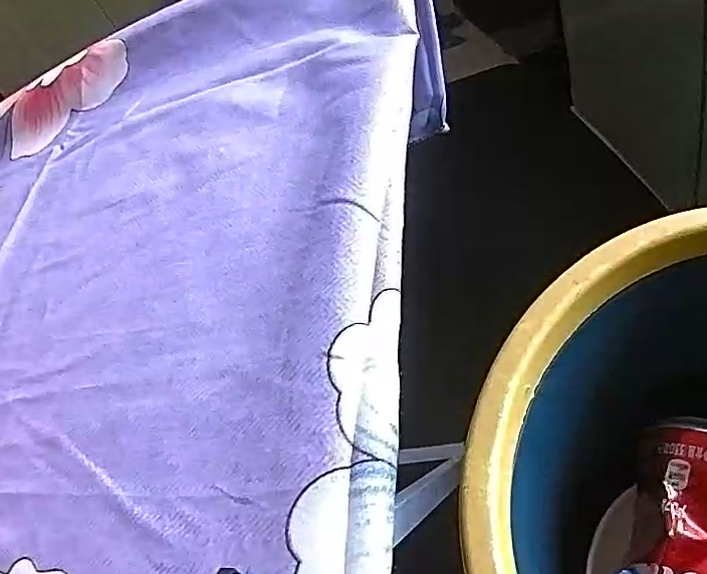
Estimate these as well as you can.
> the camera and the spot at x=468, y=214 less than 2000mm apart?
Yes.
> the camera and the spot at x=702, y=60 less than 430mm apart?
No.
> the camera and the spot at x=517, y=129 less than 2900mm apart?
Yes.
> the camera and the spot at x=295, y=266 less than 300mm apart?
Yes.
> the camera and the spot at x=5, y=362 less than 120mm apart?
No.
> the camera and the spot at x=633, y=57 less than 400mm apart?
No.
